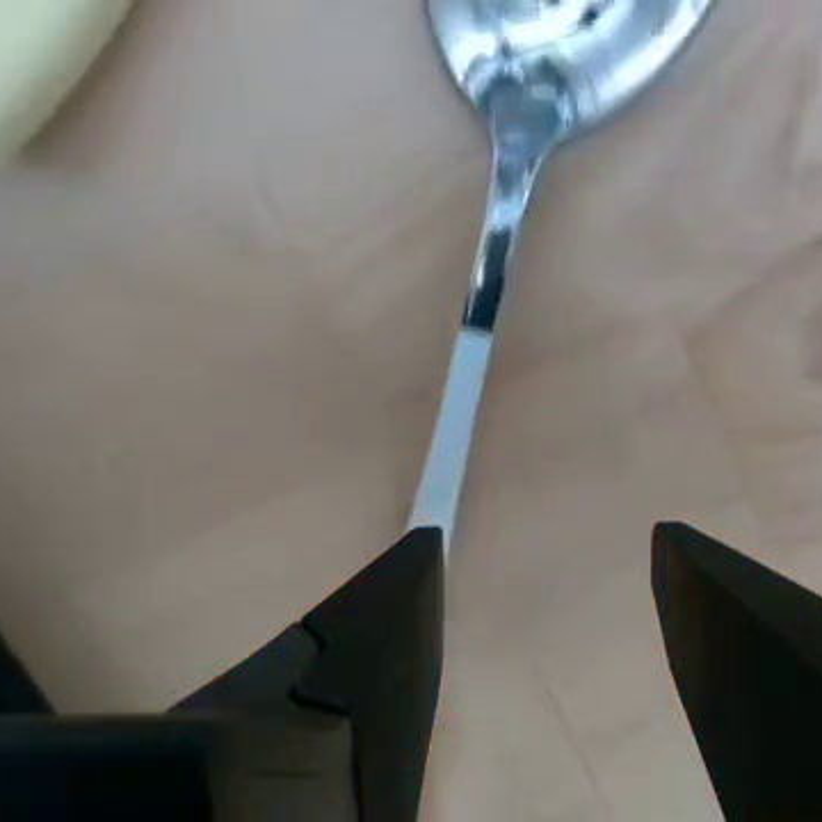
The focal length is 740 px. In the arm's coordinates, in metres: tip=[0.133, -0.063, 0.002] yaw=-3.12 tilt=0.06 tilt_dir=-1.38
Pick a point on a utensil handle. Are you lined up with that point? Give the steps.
Utensil handle: at (439, 489)
Where the gripper would land: (537, 515)
Gap right in the picture ≈ -0.016 m
Gap up in the picture ≈ 0.005 m
Picture right, in the arm's axes = (cos(yaw), sin(yaw)) = (cos(-3.12), sin(-3.12)) = (-1.000, -0.022)
Picture up, in the arm's axes = (-sin(yaw), cos(yaw)) = (0.022, -1.000)
Move = gap right × picture right + gap up × picture up = -0.016 × (-1.000, -0.022) + 0.005 × (0.022, -1.000) = (0.016, -0.005) m
Target = tip + move = (0.133, -0.063) + (0.016, -0.005) = (0.149, -0.068) m
Length of the move = √(0.016² + (-0.005)²) = 0.017 m
Lined up (within 0.02 m)? 0.017 < 0.02, so yes
